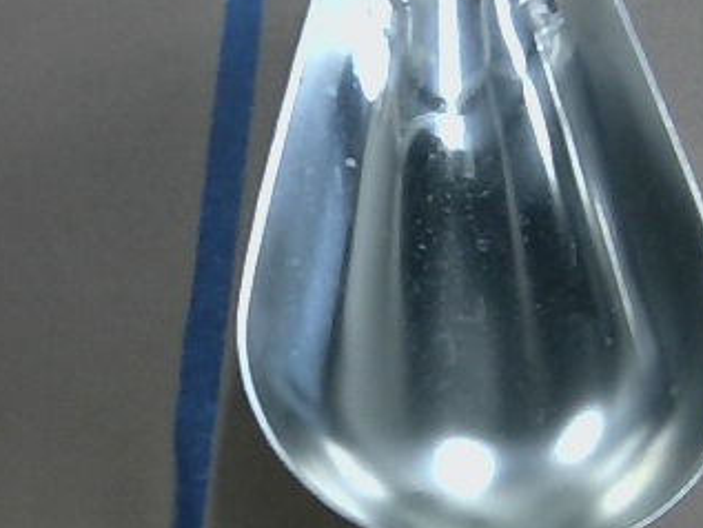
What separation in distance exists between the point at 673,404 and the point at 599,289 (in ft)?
0.10

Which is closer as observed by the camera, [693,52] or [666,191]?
[666,191]

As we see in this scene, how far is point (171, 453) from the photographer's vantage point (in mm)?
235

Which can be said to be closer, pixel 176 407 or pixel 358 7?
pixel 176 407

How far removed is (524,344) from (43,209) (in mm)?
121

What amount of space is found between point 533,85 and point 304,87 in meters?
0.06

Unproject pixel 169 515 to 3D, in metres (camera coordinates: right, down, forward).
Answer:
(-0.042, 0.058, 0.231)

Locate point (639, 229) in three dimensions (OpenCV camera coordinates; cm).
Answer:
(6.6, -0.8, 23.6)

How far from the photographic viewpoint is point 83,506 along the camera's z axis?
0.23 meters

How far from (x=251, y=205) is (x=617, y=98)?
0.09 metres

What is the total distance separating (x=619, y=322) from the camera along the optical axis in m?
0.23

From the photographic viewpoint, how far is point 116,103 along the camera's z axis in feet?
0.86

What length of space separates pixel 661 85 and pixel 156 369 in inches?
5.69

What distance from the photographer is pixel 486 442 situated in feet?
0.72

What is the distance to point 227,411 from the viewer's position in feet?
0.78

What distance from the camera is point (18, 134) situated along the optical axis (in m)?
0.26

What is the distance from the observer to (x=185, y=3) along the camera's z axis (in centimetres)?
26.9

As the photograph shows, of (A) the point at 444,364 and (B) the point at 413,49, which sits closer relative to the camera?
(A) the point at 444,364

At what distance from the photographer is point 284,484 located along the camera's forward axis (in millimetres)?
234

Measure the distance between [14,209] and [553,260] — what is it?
0.428ft

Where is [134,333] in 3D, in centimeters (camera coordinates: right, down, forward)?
(-5.2, 1.7, 24.4)
